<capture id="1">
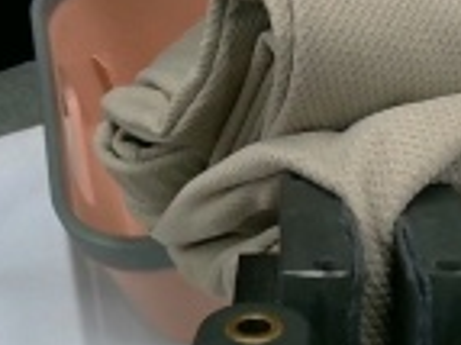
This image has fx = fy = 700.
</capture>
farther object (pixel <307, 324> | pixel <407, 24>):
pixel <407, 24>
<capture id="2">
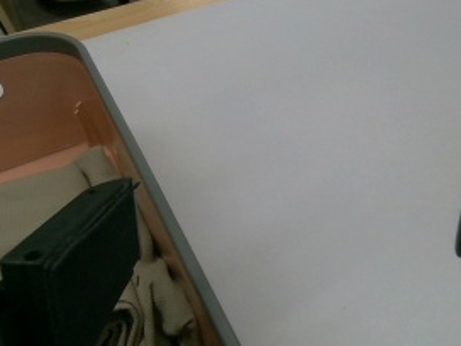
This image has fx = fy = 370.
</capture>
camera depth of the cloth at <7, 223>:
20.9 cm
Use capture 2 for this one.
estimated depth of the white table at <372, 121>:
29.2 cm
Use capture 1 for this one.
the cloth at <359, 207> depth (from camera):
9.1 cm
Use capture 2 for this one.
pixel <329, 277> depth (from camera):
21.2 cm
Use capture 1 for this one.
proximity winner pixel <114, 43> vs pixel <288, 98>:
pixel <288, 98>
